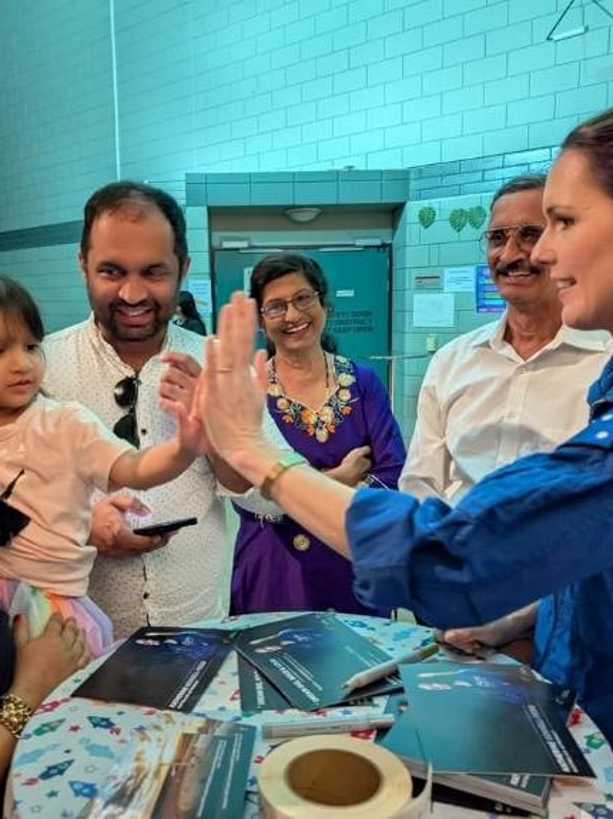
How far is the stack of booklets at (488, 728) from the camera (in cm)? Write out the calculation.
Endpoints: (395, 718), (595, 777)
Physical span ≈ 29.4 cm
Apparent span = √((595 - 395)² + (777 - 718)²) = 209 px
Focal length ≈ 730 px
Depth = focal length · physical span / apparent span = 730 · 29.4 / 209 = 102.7 cm
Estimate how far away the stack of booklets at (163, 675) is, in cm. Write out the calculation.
Endpoints: (71, 695), (236, 632)
Physical span ≈ 30.8 cm
Apparent span = √((236 - 71)² + (695 - 632)²) = 177 px
Depth = focal length · physical span / apparent span = 730 · 30.8 / 177 = 127.0 cm
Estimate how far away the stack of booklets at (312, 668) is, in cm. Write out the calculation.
Endpoints: (261, 624), (342, 703)
Physical span ≈ 19.8 cm
Apparent span = √((342 - 261)² + (703 - 624)²) = 113 px
Depth = focal length · physical span / apparent span = 730 · 19.8 / 113 = 127.9 cm
